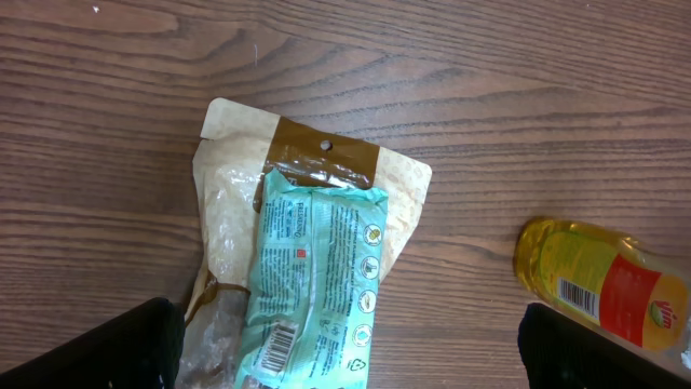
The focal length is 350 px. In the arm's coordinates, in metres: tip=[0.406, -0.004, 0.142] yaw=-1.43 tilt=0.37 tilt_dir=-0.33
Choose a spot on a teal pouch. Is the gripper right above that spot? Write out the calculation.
Teal pouch: pixel (306, 346)
Where the gripper would land: (311, 232)
Offset right in the picture ≈ -0.004 m
Offset up in the picture ≈ -0.064 m
Picture right, in the arm's axes = (cos(yaw), sin(yaw)) = (cos(-1.43), sin(-1.43)) = (0.140, -0.990)
Picture up, in the arm's axes = (-sin(yaw), cos(yaw)) = (0.990, 0.140)
Move = offset right · picture right + offset up · picture up = -0.004 · (0.140, -0.990) + (-0.064) · (0.990, 0.140) = (-0.064, -0.005) m
Target = tip + move = (0.406, -0.004) + (-0.064, -0.005) = (0.342, -0.009) m
Length of the move = √((-0.064)² + (-0.005)²) = 0.064 m
Lined up (within 0.02 m)? 0.064 ≥ 0.02, so no
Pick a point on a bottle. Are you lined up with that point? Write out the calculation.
Bottle: pixel (584, 266)
Where the gripper would land: (311, 232)
Offset right in the picture ≈ 0.167 m
Offset up in the picture ≈ -0.024 m
Picture right, in the arm's axes = (cos(yaw), sin(yaw)) = (cos(-1.43), sin(-1.43)) = (0.140, -0.990)
Picture up, in the arm's axes = (-sin(yaw), cos(yaw)) = (0.990, 0.140)
Move = offset right · picture right + offset up · picture up = 0.167 · (0.140, -0.990) + (-0.024) · (0.990, 0.140) = (0.000, -0.169) m
Target = tip + move = (0.406, -0.004) + (0.000, -0.169) = (0.406, -0.173) m
Length of the move = √(0.000² + (-0.169)²) = 0.169 m
Lined up (within 0.02 m)? 0.169 ≥ 0.02, so no
